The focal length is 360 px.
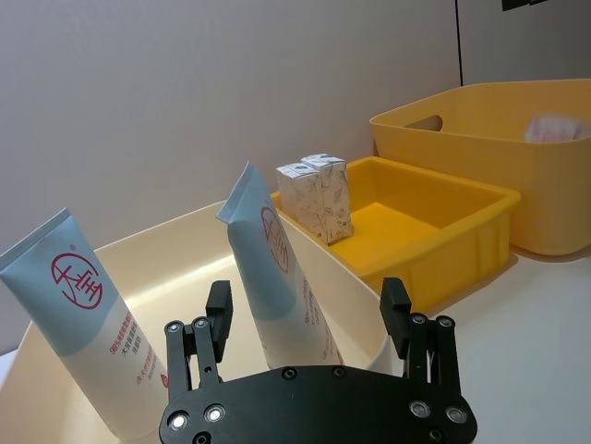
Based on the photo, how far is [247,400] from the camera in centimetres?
11.2

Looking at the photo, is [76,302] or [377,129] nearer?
[76,302]

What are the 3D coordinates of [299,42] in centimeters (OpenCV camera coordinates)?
(0.6, -22.8, 45.6)

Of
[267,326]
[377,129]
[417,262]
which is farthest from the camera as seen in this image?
[377,129]

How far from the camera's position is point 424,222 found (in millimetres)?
448

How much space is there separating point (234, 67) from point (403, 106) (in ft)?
0.835

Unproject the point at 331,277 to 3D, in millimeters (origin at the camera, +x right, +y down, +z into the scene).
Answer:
(30, 43, 294)

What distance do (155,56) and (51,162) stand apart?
0.534ft

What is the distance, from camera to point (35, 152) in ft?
1.263

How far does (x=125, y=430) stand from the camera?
0.235 meters

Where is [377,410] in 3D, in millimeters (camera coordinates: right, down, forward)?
(25, 55, 108)

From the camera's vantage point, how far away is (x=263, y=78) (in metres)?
0.453

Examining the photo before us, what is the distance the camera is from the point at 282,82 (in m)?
0.464

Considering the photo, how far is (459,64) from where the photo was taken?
55.8 centimetres

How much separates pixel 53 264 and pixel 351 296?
192 millimetres

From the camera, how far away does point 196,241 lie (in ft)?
1.549

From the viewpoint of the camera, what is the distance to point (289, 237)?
36.9cm

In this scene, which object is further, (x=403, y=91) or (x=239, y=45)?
(x=403, y=91)

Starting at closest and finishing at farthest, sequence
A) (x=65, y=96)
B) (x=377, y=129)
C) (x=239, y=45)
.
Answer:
(x=65, y=96) < (x=239, y=45) < (x=377, y=129)

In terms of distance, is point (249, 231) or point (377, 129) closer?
point (249, 231)

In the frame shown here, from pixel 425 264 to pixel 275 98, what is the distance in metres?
0.291

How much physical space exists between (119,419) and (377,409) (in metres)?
0.196

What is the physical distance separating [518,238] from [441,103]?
0.293 metres
